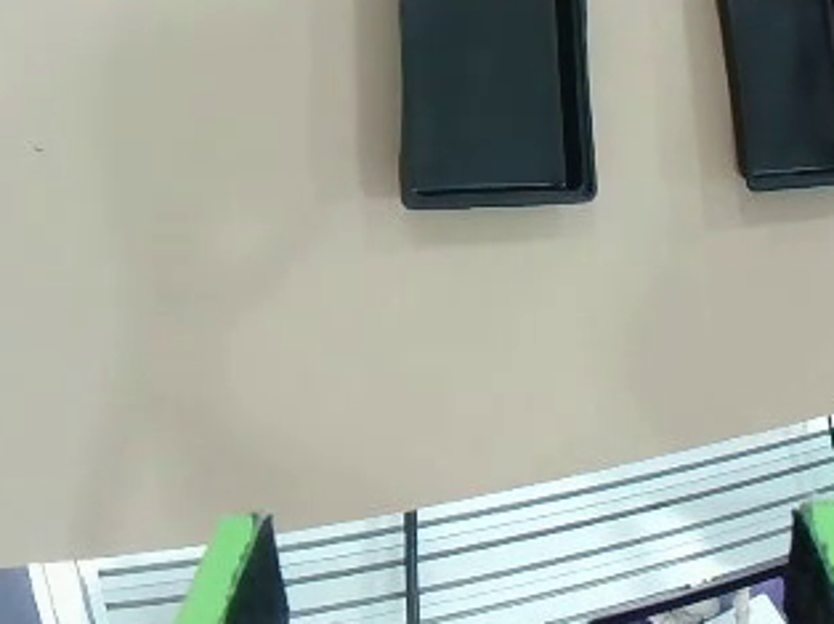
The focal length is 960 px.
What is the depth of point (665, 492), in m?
0.86
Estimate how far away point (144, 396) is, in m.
0.59
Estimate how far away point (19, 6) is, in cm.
56.4
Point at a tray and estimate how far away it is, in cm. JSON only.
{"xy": [490, 3], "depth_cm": 67.2}
